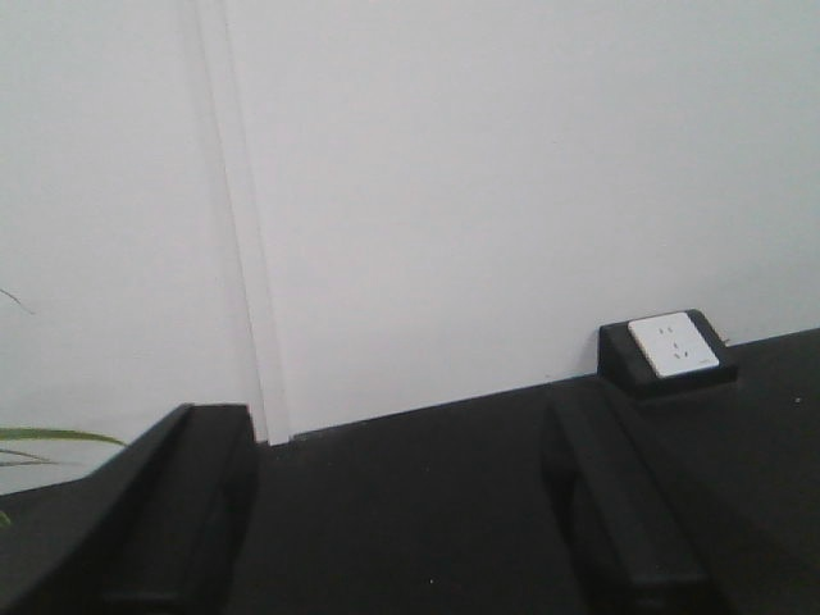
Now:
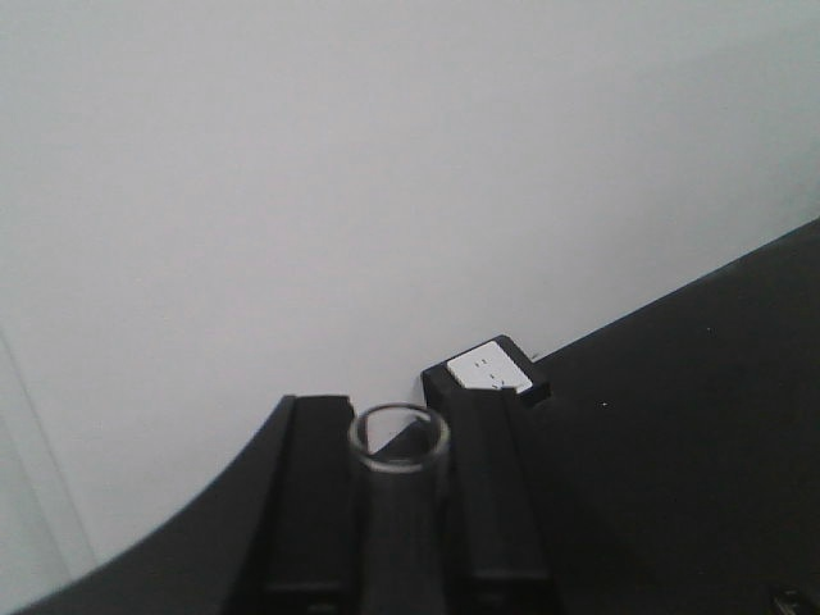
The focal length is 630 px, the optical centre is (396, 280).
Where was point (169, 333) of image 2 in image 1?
[380, 233]
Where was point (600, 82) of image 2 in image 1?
out of view
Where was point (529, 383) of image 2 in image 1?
[716, 361]
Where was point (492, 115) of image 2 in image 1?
[734, 77]
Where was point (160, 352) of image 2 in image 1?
[370, 248]
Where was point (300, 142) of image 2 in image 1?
[529, 76]
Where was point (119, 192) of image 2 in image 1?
[365, 99]
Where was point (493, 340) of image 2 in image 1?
[685, 312]
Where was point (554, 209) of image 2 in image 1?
[783, 189]
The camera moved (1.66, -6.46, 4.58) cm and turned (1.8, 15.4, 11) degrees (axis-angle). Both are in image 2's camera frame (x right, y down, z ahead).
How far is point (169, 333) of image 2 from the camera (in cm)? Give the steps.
In image 1: (380, 233)
Lens distortion: small
Corrected for the turn = (380, 233) rotated by (-1.8, -15.4, -11) degrees = (199, 272)
Shift in y = 272 - 333 = -61 px
Pixels from centre = 272 - 280 = -8 px
Depth = (focal length * move down - pixels from centre * move ahead) / shift = (630 * (-6.46) - (-8) * 4.58) / (-61) = (-4069.8 - (-36.64)) / (-61) = -4033.16 / (-61) = 66.1 cm
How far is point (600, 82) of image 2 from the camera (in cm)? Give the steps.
In image 1: out of view, so can't triangulate
Depth ~ 93.3 cm
